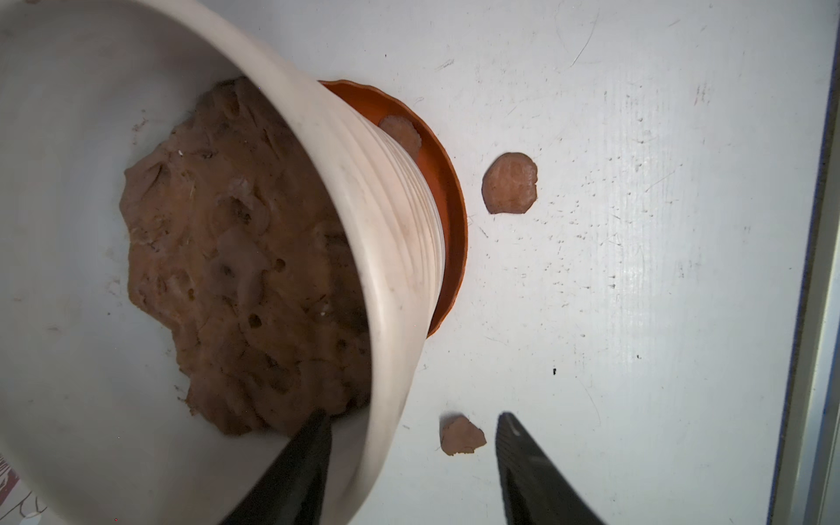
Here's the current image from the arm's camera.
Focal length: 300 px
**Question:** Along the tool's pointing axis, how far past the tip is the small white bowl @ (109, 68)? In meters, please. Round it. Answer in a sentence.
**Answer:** The small white bowl @ (109, 68) lies ahead of the gripper tips, along the gripper axis, by 0.08 m.

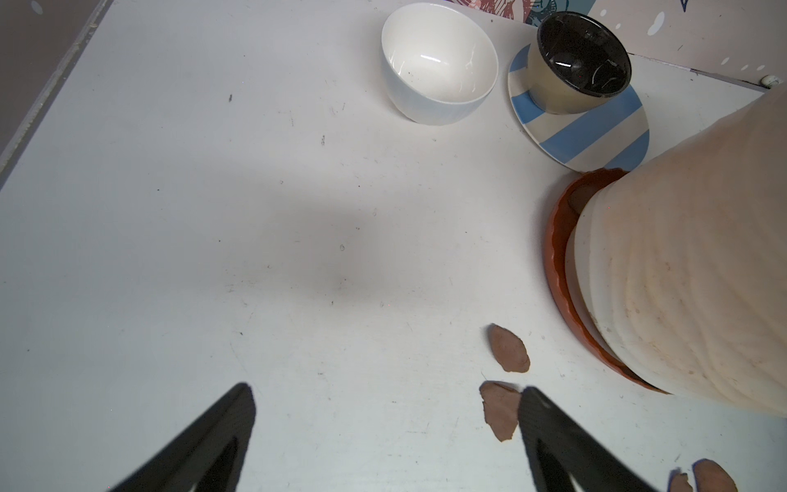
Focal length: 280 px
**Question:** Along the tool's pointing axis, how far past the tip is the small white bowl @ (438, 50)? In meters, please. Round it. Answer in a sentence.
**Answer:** The small white bowl @ (438, 50) lies ahead of the gripper tips, along the gripper axis, by 0.30 m.

